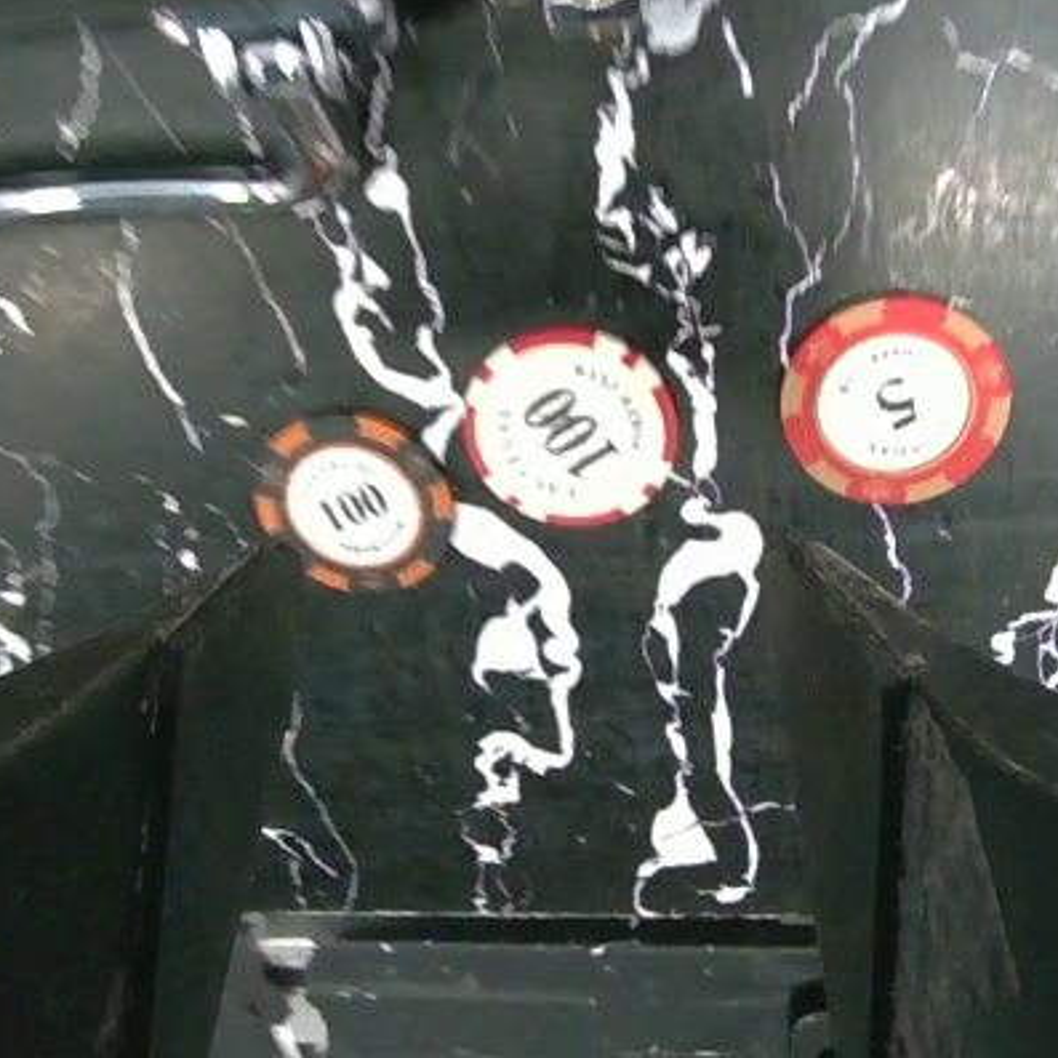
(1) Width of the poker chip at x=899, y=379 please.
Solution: Roughly 1.5 inches
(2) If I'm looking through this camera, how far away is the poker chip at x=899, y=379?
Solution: Roughly 8.0 inches
